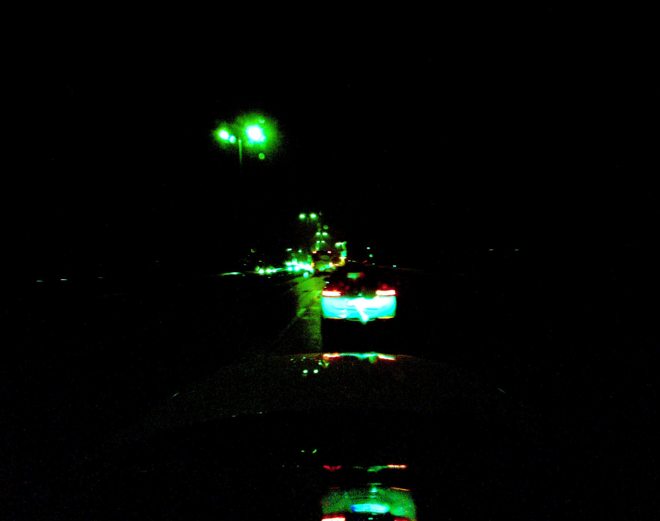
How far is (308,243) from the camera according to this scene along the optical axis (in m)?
45.6

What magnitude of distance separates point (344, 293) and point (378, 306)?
0.76m

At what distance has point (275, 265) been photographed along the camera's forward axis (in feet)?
227

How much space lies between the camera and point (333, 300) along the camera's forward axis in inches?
205

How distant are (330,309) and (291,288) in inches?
395

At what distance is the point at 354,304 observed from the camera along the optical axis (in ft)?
16.7

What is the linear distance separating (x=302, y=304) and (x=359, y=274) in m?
4.47

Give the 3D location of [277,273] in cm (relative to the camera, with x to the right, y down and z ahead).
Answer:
(-528, 130, 2303)

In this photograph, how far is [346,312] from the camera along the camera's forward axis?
5.14 m

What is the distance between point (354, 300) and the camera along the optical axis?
5129mm

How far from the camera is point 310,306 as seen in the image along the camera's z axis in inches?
338

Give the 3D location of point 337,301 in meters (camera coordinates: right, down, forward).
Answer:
(0.06, 0.87, 5.18)

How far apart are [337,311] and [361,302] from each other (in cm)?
53

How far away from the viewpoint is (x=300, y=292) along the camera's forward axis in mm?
12568

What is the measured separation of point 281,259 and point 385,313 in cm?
6618

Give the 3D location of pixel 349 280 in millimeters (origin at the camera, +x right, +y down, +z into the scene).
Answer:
(316, 449, 5186)

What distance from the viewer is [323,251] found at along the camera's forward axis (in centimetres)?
3162
